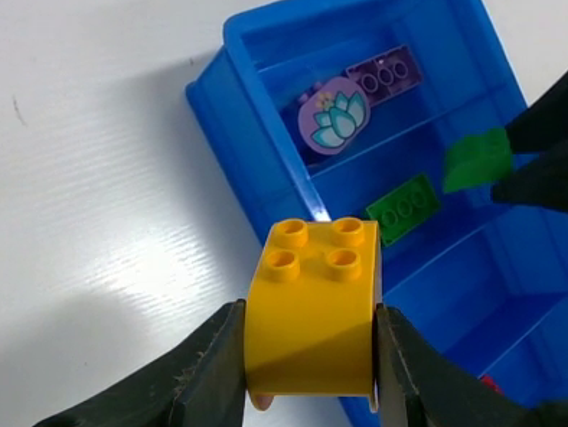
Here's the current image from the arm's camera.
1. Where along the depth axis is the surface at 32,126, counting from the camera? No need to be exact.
13 inches
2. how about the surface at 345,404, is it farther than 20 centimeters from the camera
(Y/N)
Y
